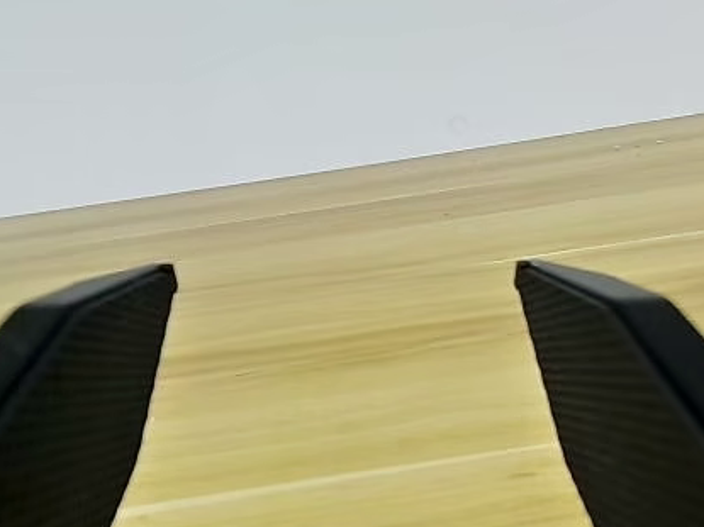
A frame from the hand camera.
more remote of point (467, 515) and point (89, 504) = point (467, 515)
farther item, point (50, 212) vs point (355, 319) = point (50, 212)
measured distance point (416, 119) to point (44, 210) = 0.48 metres
point (416, 119) vs point (139, 363) farther = point (416, 119)
point (44, 210) observed depth = 0.62 metres
estimated 3D distance, point (50, 212) to point (467, 515) = 0.63 metres
point (139, 363) distance from point (355, 319) = 0.23 metres
